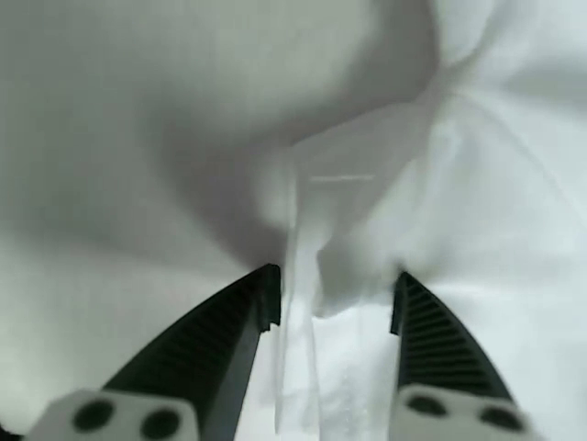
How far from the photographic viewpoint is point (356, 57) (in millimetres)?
85

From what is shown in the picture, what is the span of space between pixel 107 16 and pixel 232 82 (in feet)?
0.090

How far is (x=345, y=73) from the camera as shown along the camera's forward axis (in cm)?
8.7

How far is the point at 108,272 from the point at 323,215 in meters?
0.063

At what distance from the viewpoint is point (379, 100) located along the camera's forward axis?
0.297 feet

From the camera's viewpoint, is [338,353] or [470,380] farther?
[338,353]

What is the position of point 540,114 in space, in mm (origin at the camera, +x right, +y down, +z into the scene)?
(52, -24, 92)

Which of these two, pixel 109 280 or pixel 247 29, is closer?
pixel 247 29

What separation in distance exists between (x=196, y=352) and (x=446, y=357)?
0.180 feet

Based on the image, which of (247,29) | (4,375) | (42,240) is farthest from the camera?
(4,375)

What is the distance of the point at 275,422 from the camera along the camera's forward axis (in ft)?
0.506

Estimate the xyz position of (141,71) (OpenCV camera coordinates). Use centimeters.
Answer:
(-3.5, -3.2, 8.9)

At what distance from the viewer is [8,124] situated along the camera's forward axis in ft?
0.317

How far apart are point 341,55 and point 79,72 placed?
0.056 metres

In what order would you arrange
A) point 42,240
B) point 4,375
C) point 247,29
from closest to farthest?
point 247,29 → point 42,240 → point 4,375

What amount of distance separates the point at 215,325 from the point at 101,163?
4.8cm

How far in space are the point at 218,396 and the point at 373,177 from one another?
0.199 ft

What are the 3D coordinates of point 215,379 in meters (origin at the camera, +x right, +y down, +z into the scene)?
(-0.018, 0.033, 0.085)

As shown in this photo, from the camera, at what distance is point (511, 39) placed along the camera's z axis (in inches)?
3.29

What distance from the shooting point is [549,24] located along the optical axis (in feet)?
0.268

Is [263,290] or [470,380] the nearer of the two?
[470,380]

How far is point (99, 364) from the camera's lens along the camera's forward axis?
13.9cm

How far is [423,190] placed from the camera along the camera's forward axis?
10.5cm
